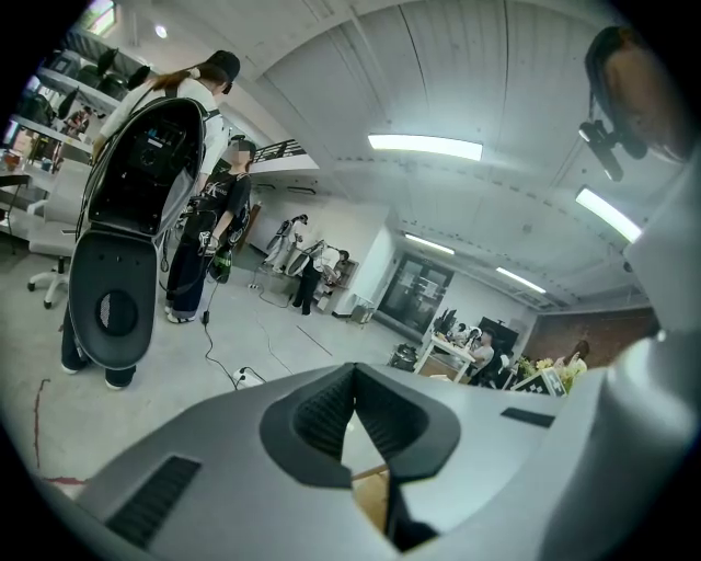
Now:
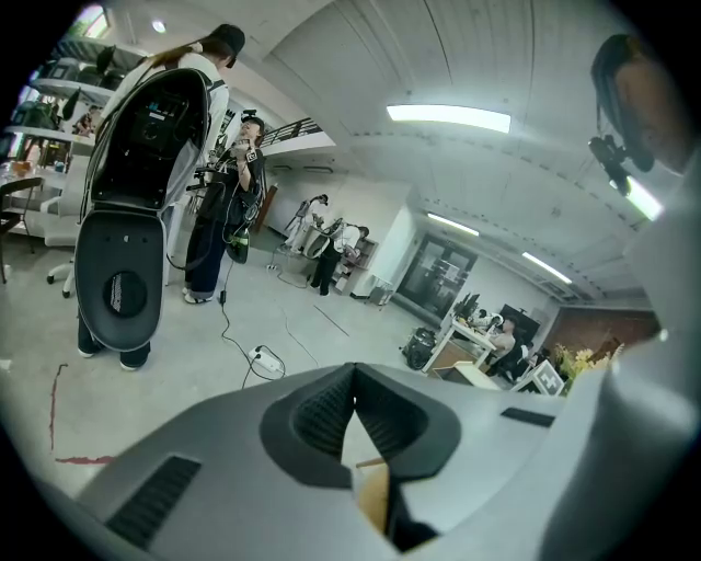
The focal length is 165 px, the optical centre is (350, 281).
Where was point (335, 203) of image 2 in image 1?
[317, 223]
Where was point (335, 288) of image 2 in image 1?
[317, 307]
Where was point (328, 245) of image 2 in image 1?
[307, 263]
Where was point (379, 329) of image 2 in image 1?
[361, 347]
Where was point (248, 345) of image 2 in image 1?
[232, 366]
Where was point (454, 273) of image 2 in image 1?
[432, 289]
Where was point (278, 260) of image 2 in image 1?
[260, 279]
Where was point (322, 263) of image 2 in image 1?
[303, 282]
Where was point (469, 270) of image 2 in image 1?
[447, 285]
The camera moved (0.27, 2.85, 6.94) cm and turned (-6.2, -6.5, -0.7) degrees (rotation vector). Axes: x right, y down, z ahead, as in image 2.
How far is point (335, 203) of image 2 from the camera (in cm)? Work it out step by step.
Same point in image 1: (317, 223)
Lens distortion: small
Without the rotation = (317, 223) rotated by (6.2, 6.5, 0.7) degrees = (336, 203)
Shift in x = 336 − 335 = 1 px, too small to triangulate
Depth ≈ 402.3 cm
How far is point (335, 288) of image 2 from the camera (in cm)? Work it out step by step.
Same point in image 1: (317, 307)
Lens distortion: small
Without the rotation = (317, 307) rotated by (6.2, 6.5, 0.7) degrees = (336, 288)
Shift in x = 336 − 335 = 1 px, too small to triangulate
Depth ≈ 353.0 cm
